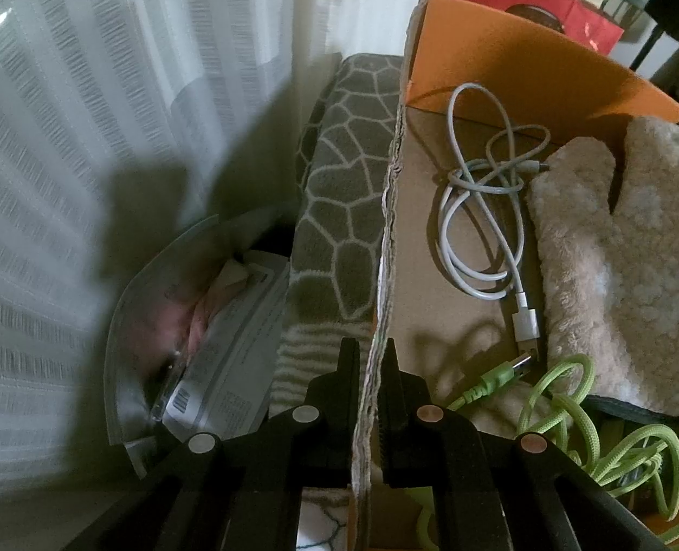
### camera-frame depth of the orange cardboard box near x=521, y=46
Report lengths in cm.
Close to 15.0cm.

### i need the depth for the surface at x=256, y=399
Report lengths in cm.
Roughly 40.4cm.

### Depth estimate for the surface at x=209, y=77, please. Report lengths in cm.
Depth: 24.4cm.

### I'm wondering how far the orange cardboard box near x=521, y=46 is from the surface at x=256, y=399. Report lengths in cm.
Somewhere around 45.7cm.

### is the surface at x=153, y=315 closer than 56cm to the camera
Yep

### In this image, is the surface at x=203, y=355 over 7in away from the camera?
Yep

